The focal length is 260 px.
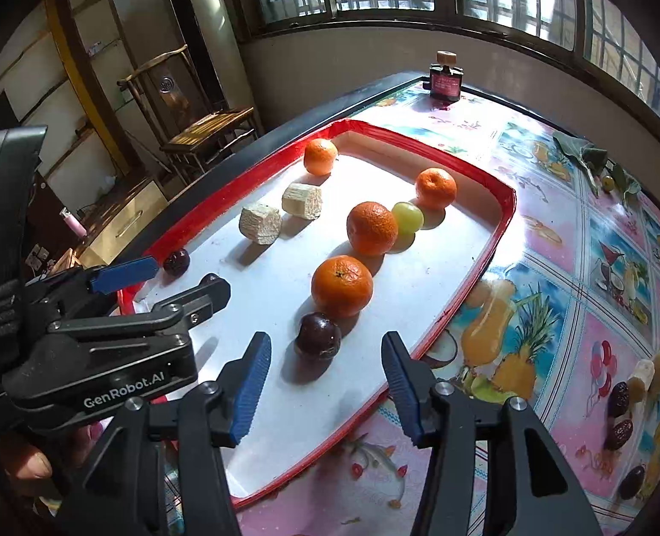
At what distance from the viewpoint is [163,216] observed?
26.5 cm

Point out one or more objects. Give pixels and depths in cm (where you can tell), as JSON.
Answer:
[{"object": "fruit-print cloth", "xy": [583, 290]}, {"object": "green grape", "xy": [407, 216], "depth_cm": 18.2}, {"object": "tray", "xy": [490, 246]}, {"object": "dark plum", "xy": [318, 336], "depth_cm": 13.7}]

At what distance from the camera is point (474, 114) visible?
0.320m

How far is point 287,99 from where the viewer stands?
148.4 cm

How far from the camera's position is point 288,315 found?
0.172 m

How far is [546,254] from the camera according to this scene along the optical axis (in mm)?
169

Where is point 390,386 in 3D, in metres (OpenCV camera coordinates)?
(0.026, 0.050, 0.101)

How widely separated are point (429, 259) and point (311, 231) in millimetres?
95

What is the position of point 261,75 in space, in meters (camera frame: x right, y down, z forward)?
(-0.466, -1.335, 1.409)

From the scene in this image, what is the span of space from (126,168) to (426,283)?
2.041 meters

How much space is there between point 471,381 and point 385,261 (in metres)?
0.102

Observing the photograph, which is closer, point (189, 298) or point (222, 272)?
point (189, 298)

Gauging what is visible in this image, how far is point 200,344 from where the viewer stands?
167 mm

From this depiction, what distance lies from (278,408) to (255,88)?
203.7 cm

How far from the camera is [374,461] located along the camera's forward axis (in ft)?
0.377

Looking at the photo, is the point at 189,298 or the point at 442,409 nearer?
the point at 442,409

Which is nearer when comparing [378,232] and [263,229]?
[378,232]

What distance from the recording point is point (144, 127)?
1280mm
